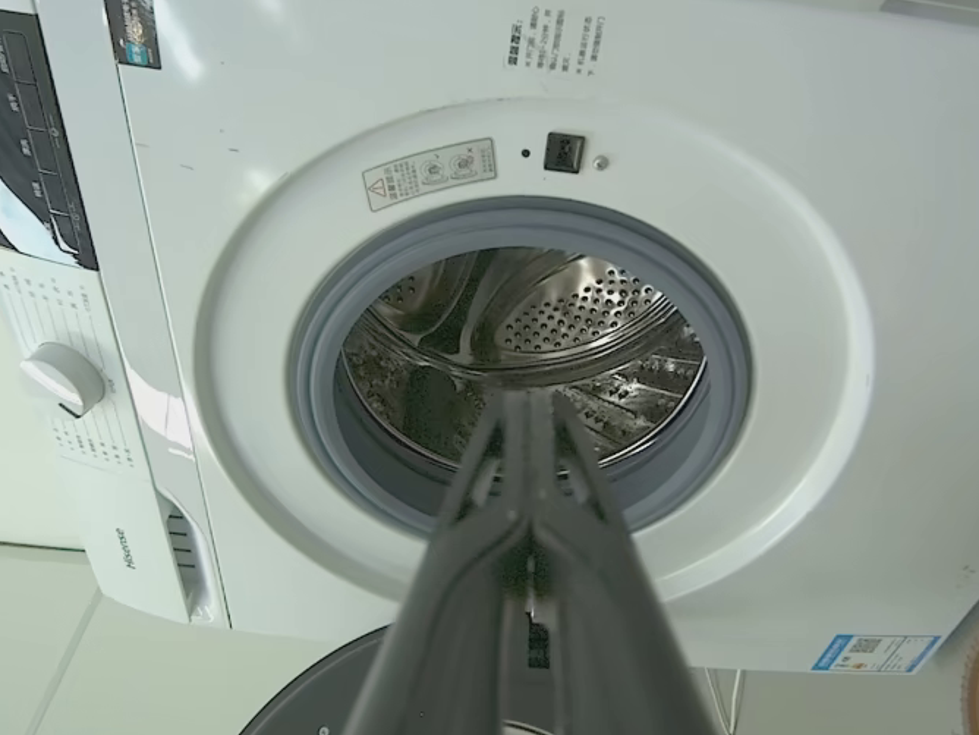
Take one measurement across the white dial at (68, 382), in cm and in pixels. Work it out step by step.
True span ≈ 5.3 cm
Opposite edges: (35, 349), (92, 406)
Apparent span = √((92 − 35)² + (406 − 349)²) = 81 px
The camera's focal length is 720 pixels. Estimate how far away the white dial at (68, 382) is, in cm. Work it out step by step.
Distance from the camera = focal length × true span ÷ apparent span = 720 × 5.3 ÷ 81 = 47.1 cm
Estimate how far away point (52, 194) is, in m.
0.433
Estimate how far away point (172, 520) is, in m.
0.616
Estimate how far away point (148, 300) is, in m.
0.474
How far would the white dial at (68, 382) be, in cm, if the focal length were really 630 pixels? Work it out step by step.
Distance from the camera = focal length × true span ÷ apparent span = 630 × 5.3 ÷ 81 = 41.2 cm
